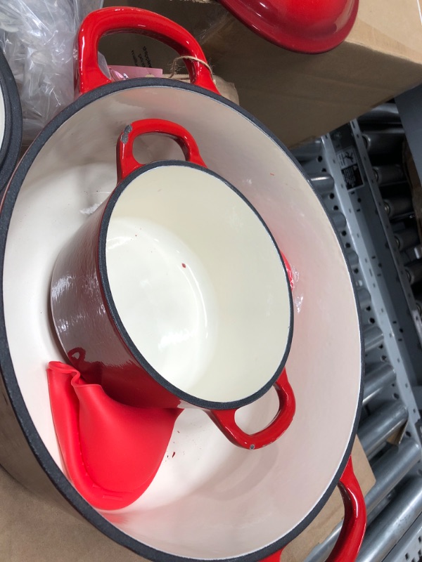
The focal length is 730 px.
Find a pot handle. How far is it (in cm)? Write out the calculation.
Pixel: (142, 27)
Opposite edges: (77, 38), (202, 51)
Size in the image = sqrt((202 - 77)^2 + (51 - 38)^2) = 126 px
Physical size ≈ 9.9 cm
Distance from the camera = focal length * physical size / size in the image = 730 * 9.9 / 126 = 57.4 cm
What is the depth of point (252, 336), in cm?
67.2
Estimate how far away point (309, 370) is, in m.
0.708
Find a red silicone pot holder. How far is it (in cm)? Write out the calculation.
Pixel: (106, 440)
Opposite edges: (48, 364), (145, 489)
Size in the image = sqrt((145 - 48)^2 + (489 - 364)^2) = 158 px
Physical size ≈ 12.3 cm
Distance from the camera = focal length * physical size / size in the image = 730 * 12.3 / 158 = 56.8 cm
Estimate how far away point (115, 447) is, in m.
0.564
